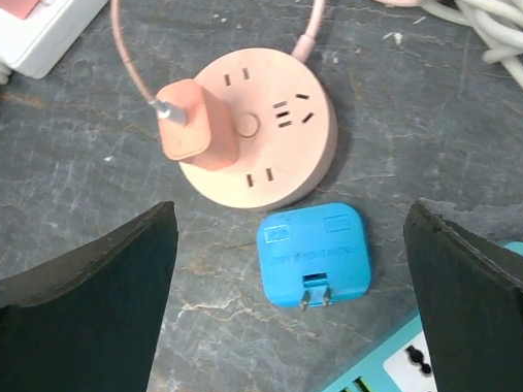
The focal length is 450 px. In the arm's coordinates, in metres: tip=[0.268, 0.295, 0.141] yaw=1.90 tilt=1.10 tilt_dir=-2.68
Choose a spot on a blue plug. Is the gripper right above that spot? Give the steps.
Blue plug: pixel (314, 254)
Where the gripper would land: (340, 227)
Offset right in the image ≈ -0.015 m
Offset up in the image ≈ -0.016 m
Image right, in the arm's axes = (cos(yaw), sin(yaw)) = (cos(1.90), sin(1.90)) = (-0.323, 0.946)
Image up, in the arm's axes = (-sin(yaw), cos(yaw)) = (-0.946, -0.323)
Move = offset right · image right + offset up · image up = -0.015 · (-0.323, 0.946) + (-0.016) · (-0.946, -0.323) = (0.020, -0.009) m
Goal = tip + move = (0.268, 0.295) + (0.020, -0.009) = (0.288, 0.286) m
Length of the move = √(0.020² + (-0.009)²) = 0.022 m
Lined up (within 0.02 m)? 0.022 ≥ 0.02, so no
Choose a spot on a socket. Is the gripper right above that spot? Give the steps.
Socket: pixel (256, 78)
Where the gripper would land: (340, 227)
Offset right in the image ≈ -0.049 m
Offset up in the image ≈ 0.090 m
Image right, in the arm's axes = (cos(yaw), sin(yaw)) = (cos(1.90), sin(1.90)) = (-0.323, 0.946)
Image up, in the arm's axes = (-sin(yaw), cos(yaw)) = (-0.946, -0.323)
Move = offset right · image right + offset up · image up = -0.049 · (-0.323, 0.946) + 0.090 · (-0.946, -0.323) = (-0.069, -0.075) m
Goal = tip + move = (0.268, 0.295) + (-0.069, -0.075) = (0.199, 0.220) m
Length of the move = √((-0.069)² + (-0.075)²) = 0.102 m
Lined up (within 0.02 m)? 0.102 ≥ 0.02, so no
